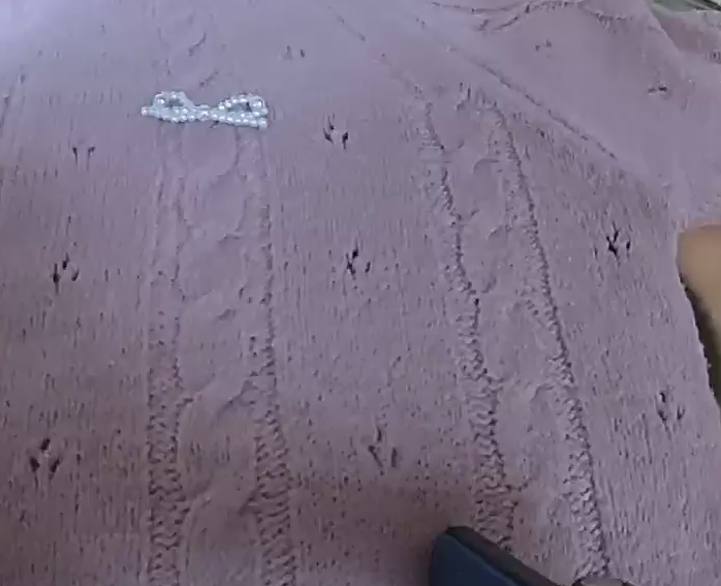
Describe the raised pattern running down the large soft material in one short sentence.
Twisted cable-knit columns run down it, bordered by bumpy stitches.
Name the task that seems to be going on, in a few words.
handling or arranging a knitted garment
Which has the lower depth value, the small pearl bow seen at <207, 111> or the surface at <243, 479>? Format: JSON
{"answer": "surface at <243, 479>"}
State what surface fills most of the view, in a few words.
a pinkish-purple knitted fabric
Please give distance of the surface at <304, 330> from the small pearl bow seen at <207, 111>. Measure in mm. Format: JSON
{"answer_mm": 84}
